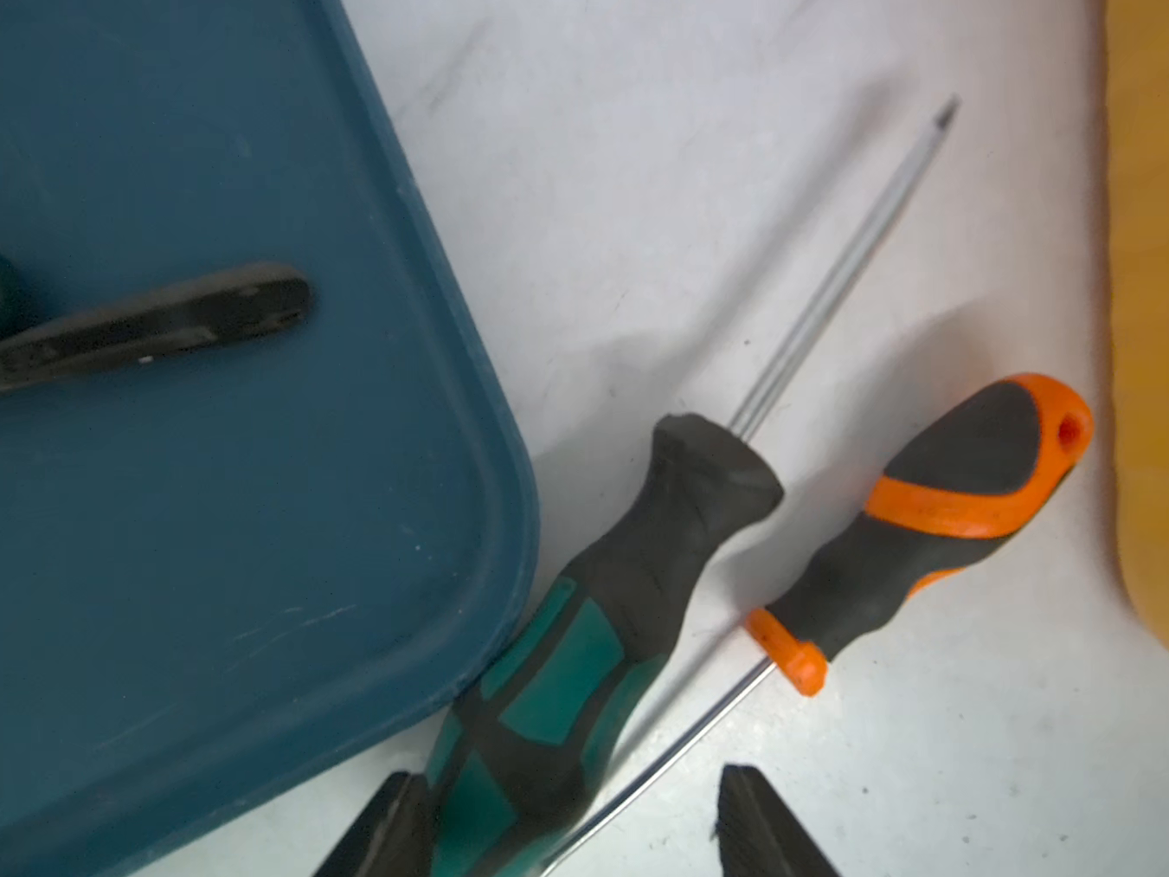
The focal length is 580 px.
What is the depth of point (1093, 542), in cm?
14.5
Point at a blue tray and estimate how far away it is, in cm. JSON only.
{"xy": [65, 612], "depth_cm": 10.2}
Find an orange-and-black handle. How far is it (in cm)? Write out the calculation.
Position in the image: (982, 467)
Edge pixels: (768, 652), (1075, 392)
Size in the image = √((1075 - 768)² + (652 - 392)²) = 402 px
True size ≈ 7.5 cm
Distance from the camera = focal length × true size / size in the image = 580 × 7.5 / 402 = 10.8 cm
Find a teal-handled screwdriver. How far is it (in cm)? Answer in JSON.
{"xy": [532, 727], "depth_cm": 9.4}
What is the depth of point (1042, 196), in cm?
13.0
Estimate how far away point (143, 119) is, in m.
0.10
